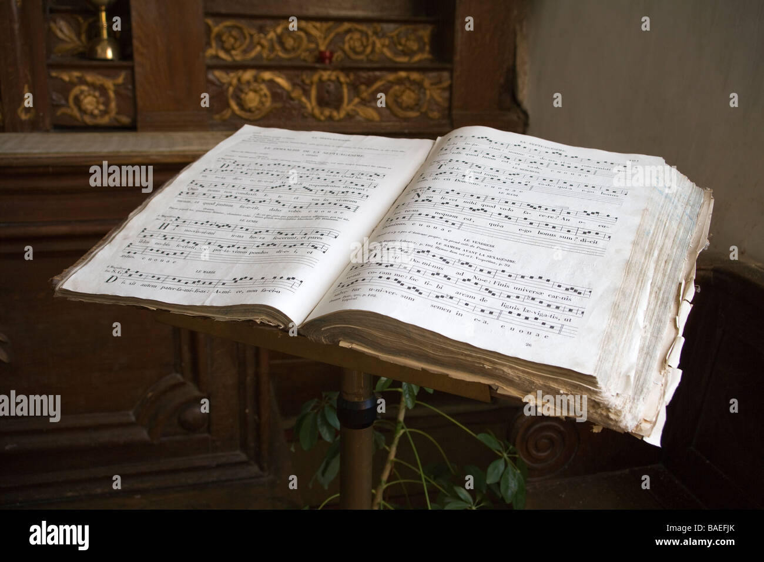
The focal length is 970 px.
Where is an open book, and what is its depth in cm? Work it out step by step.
Location: (432, 258)
Edge pixels: (120, 226), (693, 286)
Size in pixels = sqrt((693 - 120)^2 + (286 - 226)^2) = 576 px
Actual size ≈ 52.1 cm
Depth = focal length * actual size / size in pixels = 970 * 52.1 / 576 = 87.7 cm
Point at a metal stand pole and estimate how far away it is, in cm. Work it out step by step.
Location: (355, 440)
Edge pixels: (355, 508), (357, 371)
Size in pixels = sqrt((357 - 355)^2 + (508 - 371)^2) = 137 px
Actual size ≈ 14.4 cm
Depth = focal length * actual size / size in pixels = 970 * 14.4 / 137 = 102.0 cm
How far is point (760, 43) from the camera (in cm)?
122.4
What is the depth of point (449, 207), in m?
0.90
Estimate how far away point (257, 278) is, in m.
0.86
